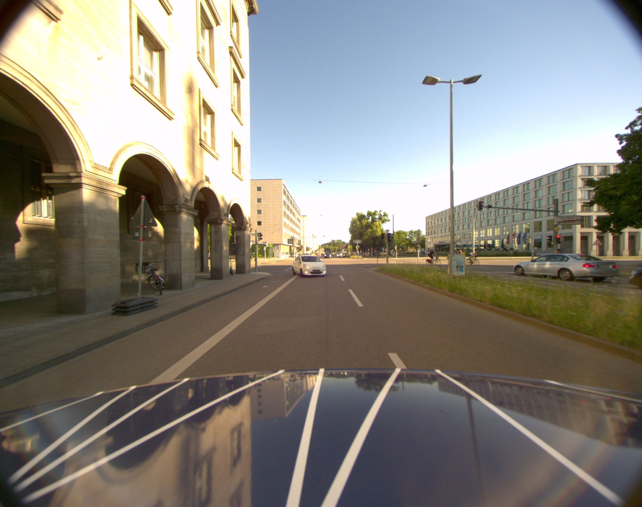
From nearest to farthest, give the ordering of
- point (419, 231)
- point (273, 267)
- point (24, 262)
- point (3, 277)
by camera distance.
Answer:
point (3, 277) < point (24, 262) < point (273, 267) < point (419, 231)

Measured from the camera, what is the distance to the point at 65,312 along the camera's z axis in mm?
5318

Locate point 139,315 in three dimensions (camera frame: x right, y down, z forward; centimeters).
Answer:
(-466, 150, 575)

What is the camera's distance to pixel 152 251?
12.0 metres

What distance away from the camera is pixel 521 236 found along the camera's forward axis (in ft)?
210

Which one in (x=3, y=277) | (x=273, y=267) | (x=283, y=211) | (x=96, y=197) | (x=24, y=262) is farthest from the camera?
(x=283, y=211)

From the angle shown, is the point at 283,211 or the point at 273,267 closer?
the point at 273,267

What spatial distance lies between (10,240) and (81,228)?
12.0 feet

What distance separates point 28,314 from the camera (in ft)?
19.0

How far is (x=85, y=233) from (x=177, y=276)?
3750mm

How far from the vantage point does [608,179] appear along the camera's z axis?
1826 cm

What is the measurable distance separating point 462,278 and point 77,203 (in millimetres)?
12415

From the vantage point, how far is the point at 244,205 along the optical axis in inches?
631

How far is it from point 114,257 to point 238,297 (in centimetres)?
403

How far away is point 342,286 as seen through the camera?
10719 millimetres

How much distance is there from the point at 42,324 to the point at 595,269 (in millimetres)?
20306

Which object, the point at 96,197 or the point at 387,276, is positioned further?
the point at 387,276

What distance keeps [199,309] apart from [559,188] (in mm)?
86744

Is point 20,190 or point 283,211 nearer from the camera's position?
point 20,190

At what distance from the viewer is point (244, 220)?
1597cm

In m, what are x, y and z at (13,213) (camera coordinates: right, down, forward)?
(-9.10, -1.26, 6.64)

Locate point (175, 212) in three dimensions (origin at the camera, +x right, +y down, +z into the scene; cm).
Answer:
(-571, -171, 876)

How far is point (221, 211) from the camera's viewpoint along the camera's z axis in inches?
490
